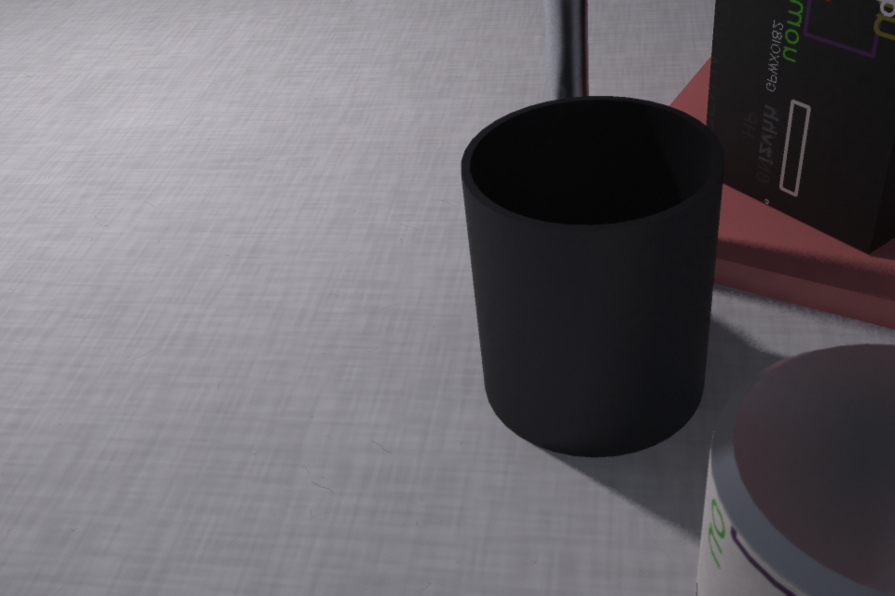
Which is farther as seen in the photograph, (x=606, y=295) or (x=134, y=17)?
(x=134, y=17)

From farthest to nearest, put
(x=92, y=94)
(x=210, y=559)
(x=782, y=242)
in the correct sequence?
1. (x=92, y=94)
2. (x=782, y=242)
3. (x=210, y=559)

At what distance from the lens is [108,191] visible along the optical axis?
51.7 centimetres

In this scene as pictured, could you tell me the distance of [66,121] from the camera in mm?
592

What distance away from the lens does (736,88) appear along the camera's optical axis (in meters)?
0.402

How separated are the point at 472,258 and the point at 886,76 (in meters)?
0.167

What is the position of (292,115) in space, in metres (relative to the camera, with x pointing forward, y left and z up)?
(0.565, 0.094, 0.110)

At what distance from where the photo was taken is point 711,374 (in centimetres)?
35.8

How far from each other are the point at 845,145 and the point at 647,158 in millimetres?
90

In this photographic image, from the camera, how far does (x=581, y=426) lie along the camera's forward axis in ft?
1.061

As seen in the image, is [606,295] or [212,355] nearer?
[606,295]

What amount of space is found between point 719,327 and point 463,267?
4.59 inches

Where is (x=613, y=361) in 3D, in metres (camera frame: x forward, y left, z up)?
(0.303, -0.054, -0.021)

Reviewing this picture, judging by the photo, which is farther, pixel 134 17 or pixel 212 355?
pixel 134 17

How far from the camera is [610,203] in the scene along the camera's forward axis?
359mm

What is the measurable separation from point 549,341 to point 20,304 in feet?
0.896

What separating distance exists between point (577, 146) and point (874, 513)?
200mm

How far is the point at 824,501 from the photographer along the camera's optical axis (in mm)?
176

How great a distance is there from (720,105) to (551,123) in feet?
0.377

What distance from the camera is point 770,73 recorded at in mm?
383

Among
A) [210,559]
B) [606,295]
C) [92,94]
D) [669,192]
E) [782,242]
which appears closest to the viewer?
[606,295]

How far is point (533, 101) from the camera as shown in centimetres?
54.7

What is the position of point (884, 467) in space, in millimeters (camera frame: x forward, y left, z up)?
(180, -84, -33)
